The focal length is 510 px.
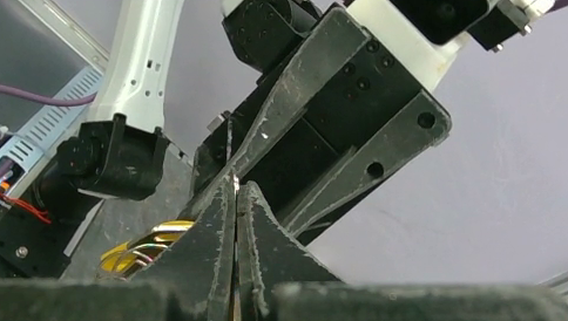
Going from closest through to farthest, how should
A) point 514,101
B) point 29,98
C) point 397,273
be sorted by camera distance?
point 29,98
point 514,101
point 397,273

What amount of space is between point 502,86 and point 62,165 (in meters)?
0.61

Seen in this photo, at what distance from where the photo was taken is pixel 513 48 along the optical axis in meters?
0.73

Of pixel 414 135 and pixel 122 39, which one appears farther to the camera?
pixel 122 39

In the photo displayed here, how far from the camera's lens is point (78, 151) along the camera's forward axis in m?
0.46

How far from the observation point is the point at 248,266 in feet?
0.28

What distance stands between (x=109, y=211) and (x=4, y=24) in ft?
0.95

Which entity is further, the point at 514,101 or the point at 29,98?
the point at 514,101

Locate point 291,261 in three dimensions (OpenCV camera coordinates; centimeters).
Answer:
(0.1, 1.7, 8.8)

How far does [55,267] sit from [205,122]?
0.39 meters

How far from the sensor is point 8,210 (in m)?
0.49

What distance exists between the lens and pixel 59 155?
1.584 feet

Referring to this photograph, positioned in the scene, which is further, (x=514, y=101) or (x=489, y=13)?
(x=514, y=101)

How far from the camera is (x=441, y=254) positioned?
94.3cm

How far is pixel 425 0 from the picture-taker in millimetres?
226

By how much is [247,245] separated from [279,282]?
1.9 centimetres

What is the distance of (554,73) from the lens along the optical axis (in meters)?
0.74

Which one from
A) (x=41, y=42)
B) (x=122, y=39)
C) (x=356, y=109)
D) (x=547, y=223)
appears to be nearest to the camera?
(x=356, y=109)

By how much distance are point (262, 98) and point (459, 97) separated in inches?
23.56

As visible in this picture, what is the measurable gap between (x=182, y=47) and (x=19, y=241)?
39.1cm

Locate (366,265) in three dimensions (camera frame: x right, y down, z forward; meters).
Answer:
(0.152, 0.195, 0.974)

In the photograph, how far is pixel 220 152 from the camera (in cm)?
24.9

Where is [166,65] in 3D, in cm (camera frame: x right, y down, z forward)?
(-12.0, -9.7, 50.4)
